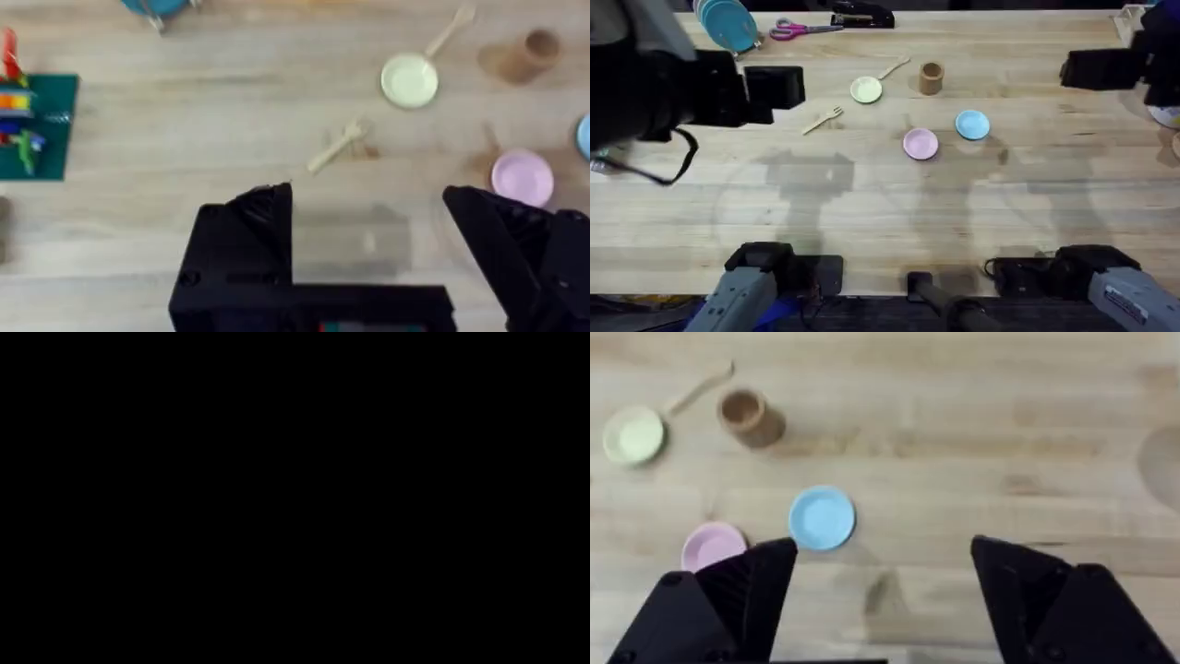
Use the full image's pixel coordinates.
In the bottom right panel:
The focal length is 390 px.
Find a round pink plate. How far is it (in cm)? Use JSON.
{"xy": [714, 545], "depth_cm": 46.8}
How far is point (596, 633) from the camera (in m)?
0.459
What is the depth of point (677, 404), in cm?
52.1
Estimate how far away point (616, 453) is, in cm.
50.1
